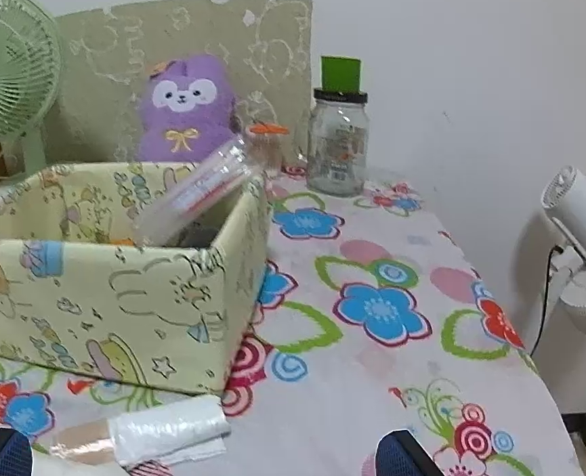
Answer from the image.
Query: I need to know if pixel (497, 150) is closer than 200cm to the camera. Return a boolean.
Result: True
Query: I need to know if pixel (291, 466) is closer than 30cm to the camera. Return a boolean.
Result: True
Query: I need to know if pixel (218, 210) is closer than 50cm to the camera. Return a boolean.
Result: True
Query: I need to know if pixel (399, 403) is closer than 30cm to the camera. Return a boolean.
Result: True
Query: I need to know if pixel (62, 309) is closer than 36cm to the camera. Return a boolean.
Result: True
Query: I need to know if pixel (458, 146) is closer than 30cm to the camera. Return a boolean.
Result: False
